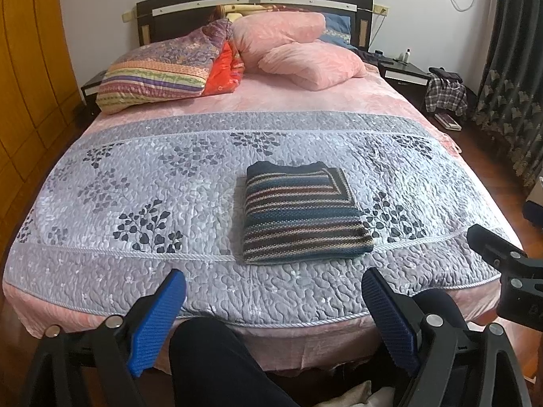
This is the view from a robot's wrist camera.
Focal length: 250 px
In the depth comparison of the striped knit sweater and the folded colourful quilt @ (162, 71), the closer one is the striped knit sweater.
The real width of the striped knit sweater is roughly 260 mm.
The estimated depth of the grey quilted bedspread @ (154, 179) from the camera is 632 mm.
